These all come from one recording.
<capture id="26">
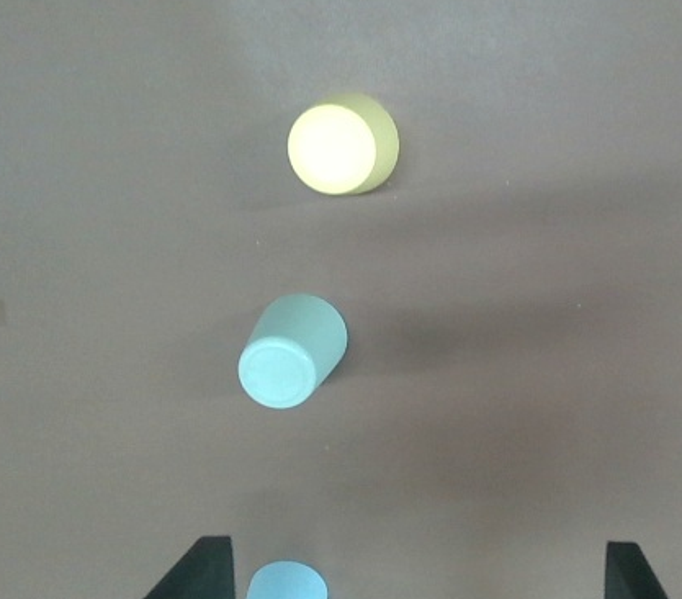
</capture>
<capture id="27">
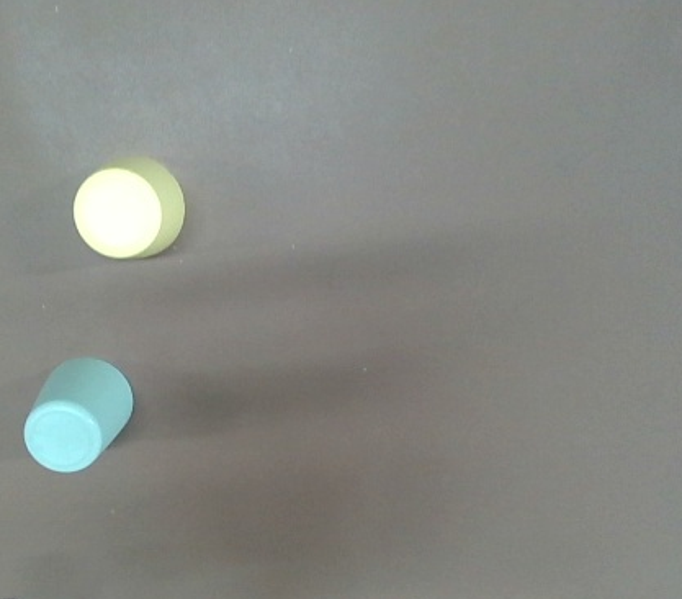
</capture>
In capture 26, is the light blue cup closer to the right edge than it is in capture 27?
yes

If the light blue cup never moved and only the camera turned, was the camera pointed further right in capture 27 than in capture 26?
yes

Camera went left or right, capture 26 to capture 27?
right

